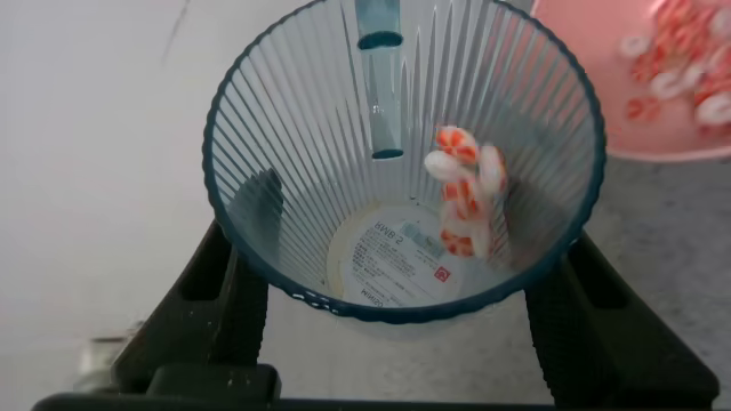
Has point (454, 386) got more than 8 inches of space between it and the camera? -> Yes.
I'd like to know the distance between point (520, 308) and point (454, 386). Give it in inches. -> 3.6 inches.
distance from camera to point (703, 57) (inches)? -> 8.1 inches.
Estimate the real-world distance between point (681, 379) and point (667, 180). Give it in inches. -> 8.3 inches.
